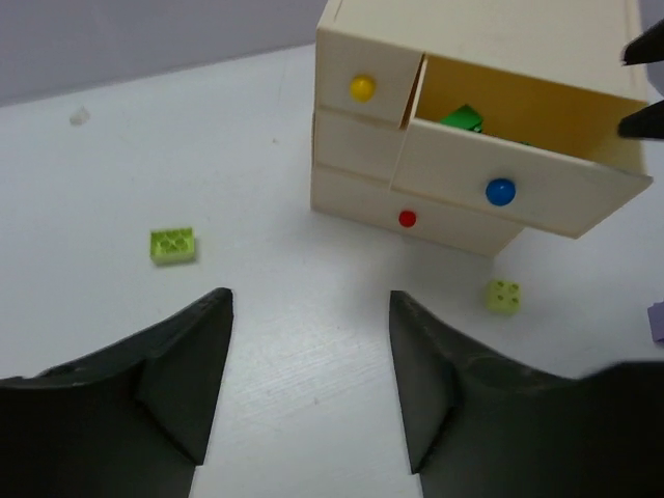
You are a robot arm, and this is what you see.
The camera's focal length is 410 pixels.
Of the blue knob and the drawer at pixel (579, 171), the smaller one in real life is the blue knob.
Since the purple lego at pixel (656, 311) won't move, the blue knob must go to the right in the image to meet it.
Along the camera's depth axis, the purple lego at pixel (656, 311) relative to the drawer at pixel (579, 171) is farther.
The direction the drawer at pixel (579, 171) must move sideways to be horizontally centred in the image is left.
